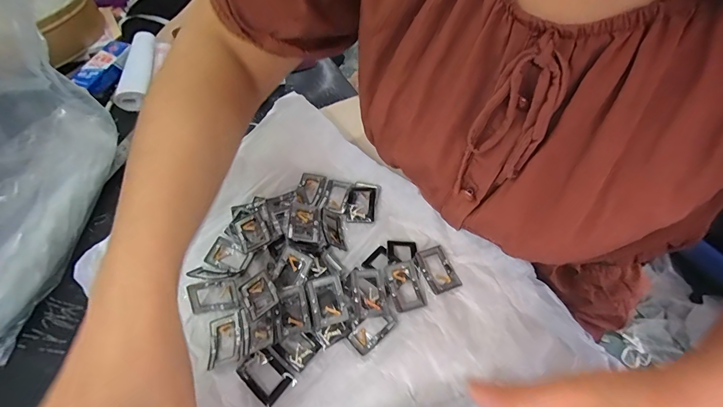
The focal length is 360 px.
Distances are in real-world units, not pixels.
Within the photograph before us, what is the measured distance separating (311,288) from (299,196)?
107mm

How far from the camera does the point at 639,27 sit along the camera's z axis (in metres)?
0.161

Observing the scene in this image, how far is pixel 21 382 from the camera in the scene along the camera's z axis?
12.42 inches

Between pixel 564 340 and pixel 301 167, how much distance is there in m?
0.300

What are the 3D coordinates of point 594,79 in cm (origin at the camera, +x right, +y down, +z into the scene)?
(11.6, -6.1, 18.0)

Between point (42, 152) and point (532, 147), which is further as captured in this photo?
point (42, 152)

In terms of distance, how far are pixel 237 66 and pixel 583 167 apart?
10.29 inches

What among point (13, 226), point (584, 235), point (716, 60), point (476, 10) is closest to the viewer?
point (716, 60)

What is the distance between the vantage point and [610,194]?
216 mm

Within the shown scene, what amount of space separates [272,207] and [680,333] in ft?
4.019

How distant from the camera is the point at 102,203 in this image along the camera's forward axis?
1.385 feet

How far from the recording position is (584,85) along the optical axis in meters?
0.184

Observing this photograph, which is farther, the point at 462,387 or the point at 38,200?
the point at 38,200

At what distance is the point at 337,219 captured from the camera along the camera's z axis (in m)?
0.368

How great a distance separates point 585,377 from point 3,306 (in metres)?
0.464

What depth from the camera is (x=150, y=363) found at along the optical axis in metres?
0.179

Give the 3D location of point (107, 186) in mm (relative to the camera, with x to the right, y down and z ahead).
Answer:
(-302, -20, 430)

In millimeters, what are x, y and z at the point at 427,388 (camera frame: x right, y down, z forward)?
(51, 142, 278)

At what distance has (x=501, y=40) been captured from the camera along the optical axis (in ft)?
0.664

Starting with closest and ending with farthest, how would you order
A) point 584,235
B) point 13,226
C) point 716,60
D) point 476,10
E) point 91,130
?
point 716,60, point 476,10, point 584,235, point 13,226, point 91,130

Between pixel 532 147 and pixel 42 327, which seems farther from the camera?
pixel 42 327

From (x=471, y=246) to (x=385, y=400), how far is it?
6.13 inches

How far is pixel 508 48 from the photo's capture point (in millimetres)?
200
